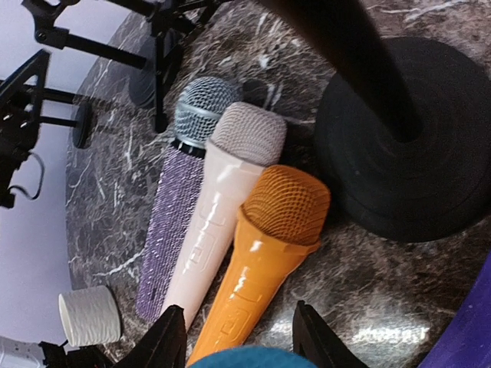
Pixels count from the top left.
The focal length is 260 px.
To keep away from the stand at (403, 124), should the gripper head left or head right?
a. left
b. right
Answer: a. left
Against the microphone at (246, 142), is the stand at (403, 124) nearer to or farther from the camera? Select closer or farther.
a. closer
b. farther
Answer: a. closer
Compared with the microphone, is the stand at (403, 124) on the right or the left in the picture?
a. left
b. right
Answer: b. right
